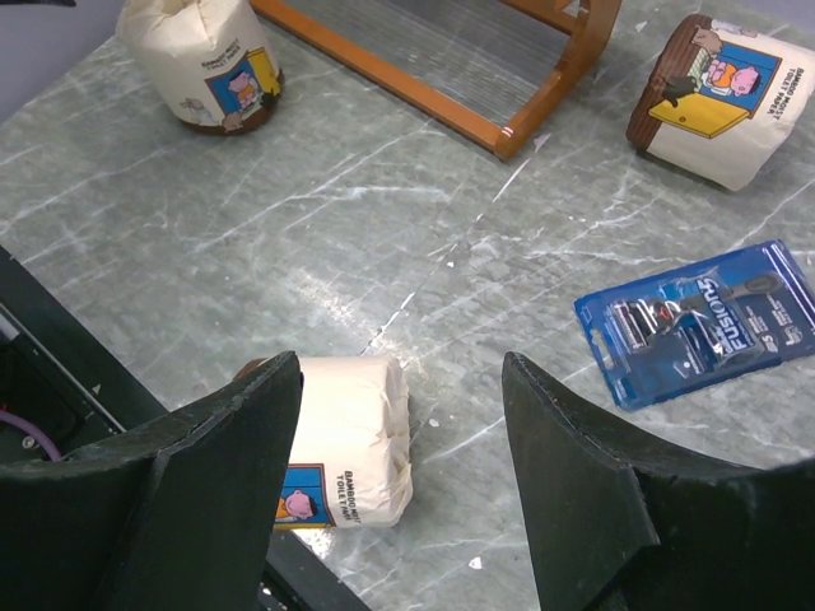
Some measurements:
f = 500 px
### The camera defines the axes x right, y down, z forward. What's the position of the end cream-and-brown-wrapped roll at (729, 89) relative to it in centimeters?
(24.4, -16.7, 38.7)

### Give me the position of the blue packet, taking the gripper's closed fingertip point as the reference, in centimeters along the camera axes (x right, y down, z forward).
(21.5, 0.7, 25.9)

